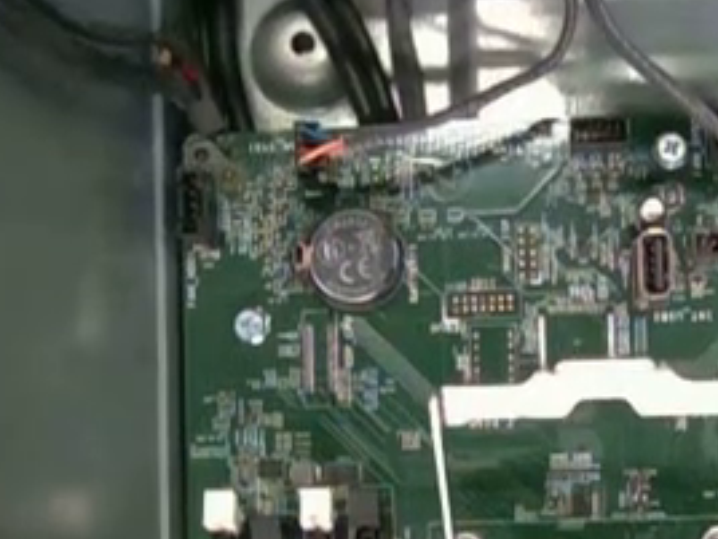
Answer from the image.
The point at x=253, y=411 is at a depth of 24.1 cm.
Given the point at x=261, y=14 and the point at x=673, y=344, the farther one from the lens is the point at x=261, y=14.
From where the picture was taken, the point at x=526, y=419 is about 22.7 cm away.
